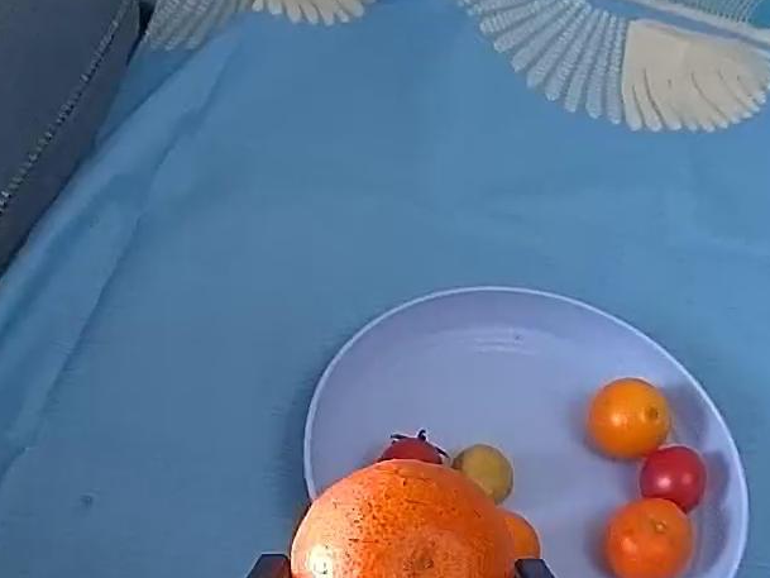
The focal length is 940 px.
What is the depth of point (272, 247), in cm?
47.7
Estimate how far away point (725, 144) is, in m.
0.59
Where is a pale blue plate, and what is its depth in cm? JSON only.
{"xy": [472, 366], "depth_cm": 43.9}
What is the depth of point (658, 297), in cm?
49.9
